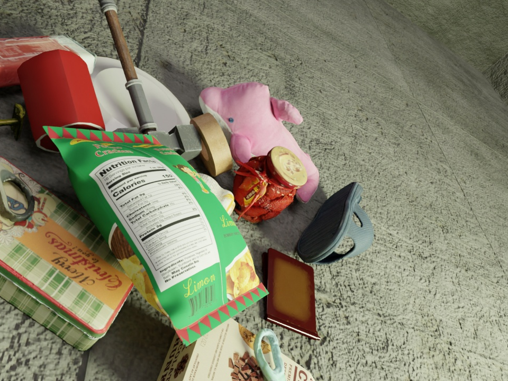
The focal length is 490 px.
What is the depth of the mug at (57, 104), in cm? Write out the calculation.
Opposite edges: (30, 58), (58, 151)
Actual size: about 12.3 cm
Apparent size = sqrt((58 - 30)^2 + (151 - 58)^2) = 97 px
Depth = focal length * actual size / apparent size = 490 * 12.3 / 97 = 62.1 cm
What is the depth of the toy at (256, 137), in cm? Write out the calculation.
Opposite edges: (201, 91), (318, 181)
Actual size: about 25.2 cm
Apparent size = sqrt((318 - 201)^2 + (181 - 91)^2) = 148 px
Depth = focal length * actual size / apparent size = 490 * 25.2 / 148 = 83.4 cm
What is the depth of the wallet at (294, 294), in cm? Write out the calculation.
Opposite edges: (269, 248), (318, 339)
Actual size: about 14.7 cm
Apparent size = sqrt((318 - 269)^2 + (339 - 248)^2) = 103 px
Depth = focal length * actual size / apparent size = 490 * 14.7 / 103 = 69.9 cm
